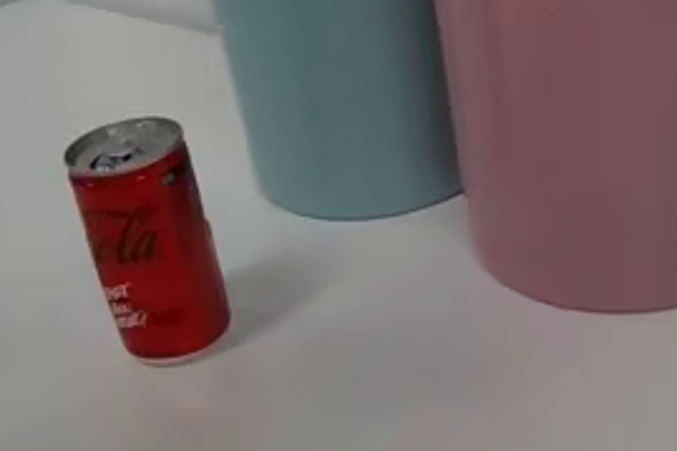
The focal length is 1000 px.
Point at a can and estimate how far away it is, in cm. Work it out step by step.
Pixel: (152, 245)
Edge pixels: (116, 121), (182, 357)
Size in pixels = √((182 − 116)² + (357 − 121)²) = 245 px
Physical size ≈ 11.0 cm
Depth = focal length × physical size / size in pixels = 1000 × 11.0 / 245 = 44.9 cm
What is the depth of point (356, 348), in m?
0.445
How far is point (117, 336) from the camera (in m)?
0.482
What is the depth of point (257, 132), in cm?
55.4
